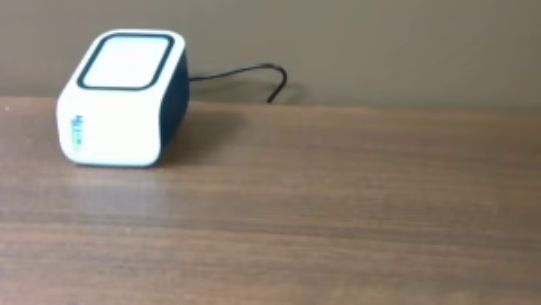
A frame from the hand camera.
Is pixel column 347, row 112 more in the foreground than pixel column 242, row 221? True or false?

false

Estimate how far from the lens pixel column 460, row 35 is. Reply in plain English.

It's about 583 mm away.

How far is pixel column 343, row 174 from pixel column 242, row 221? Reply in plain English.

Somewhere around 102 mm.

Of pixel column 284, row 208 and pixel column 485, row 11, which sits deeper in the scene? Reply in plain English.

Pixel column 485, row 11 is further away.

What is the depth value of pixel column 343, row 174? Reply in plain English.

It's 506 mm away.

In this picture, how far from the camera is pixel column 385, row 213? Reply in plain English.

449 mm from the camera.

